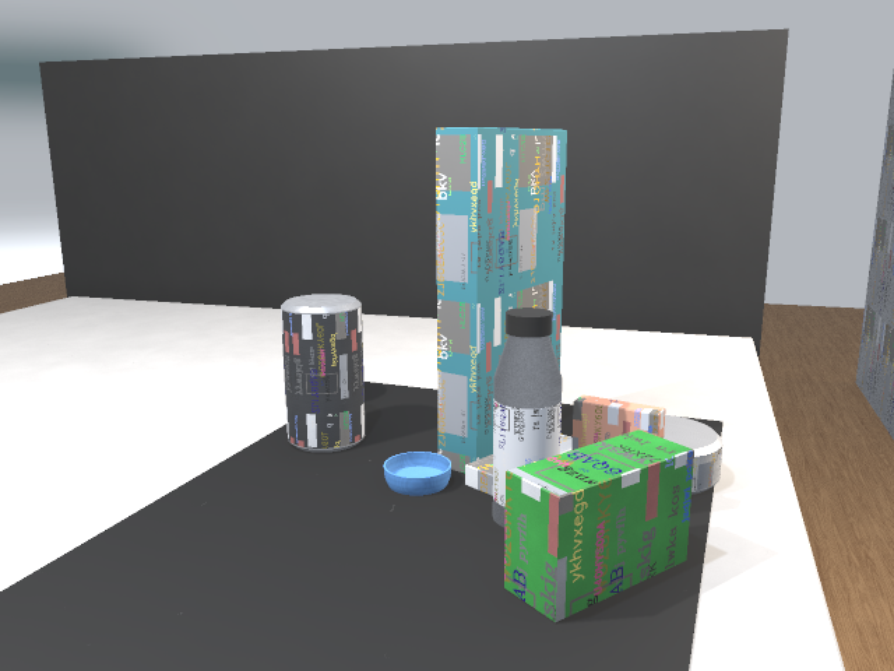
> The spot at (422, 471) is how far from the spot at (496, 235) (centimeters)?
19 cm
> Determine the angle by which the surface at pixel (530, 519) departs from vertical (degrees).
0°
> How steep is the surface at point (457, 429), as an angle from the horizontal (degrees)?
90°
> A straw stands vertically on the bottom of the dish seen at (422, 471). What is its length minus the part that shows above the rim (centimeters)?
1 cm
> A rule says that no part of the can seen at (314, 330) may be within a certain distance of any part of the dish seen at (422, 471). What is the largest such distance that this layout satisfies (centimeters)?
6 cm
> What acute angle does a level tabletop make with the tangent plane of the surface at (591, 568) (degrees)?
90°
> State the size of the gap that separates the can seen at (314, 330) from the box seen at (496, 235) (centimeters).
8 cm
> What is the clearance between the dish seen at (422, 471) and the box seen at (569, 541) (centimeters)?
12 cm
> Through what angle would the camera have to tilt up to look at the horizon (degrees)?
13°
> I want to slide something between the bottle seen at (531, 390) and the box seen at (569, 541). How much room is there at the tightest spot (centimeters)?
4 cm
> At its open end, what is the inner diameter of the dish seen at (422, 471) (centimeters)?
5 cm
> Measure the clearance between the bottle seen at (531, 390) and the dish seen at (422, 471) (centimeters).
5 cm
